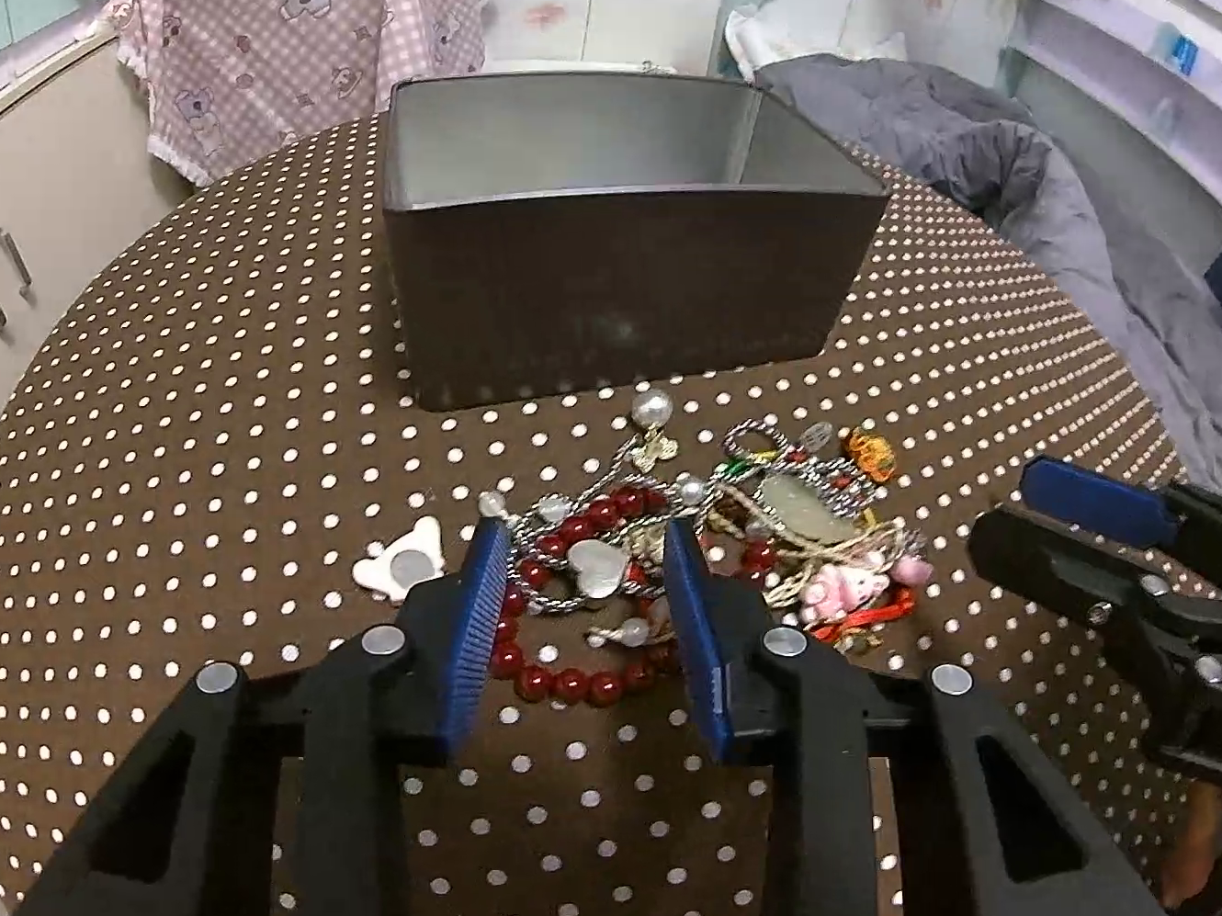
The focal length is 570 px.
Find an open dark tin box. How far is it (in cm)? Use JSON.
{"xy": [617, 266], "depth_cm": 13.8}
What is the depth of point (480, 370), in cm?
15.3
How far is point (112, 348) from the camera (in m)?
0.16
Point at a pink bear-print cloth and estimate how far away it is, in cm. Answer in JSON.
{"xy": [306, 28], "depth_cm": 64.7}
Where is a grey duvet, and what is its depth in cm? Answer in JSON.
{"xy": [1041, 194], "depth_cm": 66.2}
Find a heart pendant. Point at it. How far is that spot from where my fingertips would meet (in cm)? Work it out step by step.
Where the fingertips would meet: at (583, 543), depth ≈ 13.1 cm
Heart pendant: at (595, 566), depth ≈ 12.3 cm
Forward = object depth − fingertip depth = 12.3 − 13.1 = -0.8 cm
Right of the fingertips ≈ 0.3 cm
Down from the fingertips ≈ 0.3 cm
Total distance = √(forward² + right² + down²) = √((-0.8)² + 0.3² + 0.3²) = 0.9 cm
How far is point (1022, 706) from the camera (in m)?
0.11
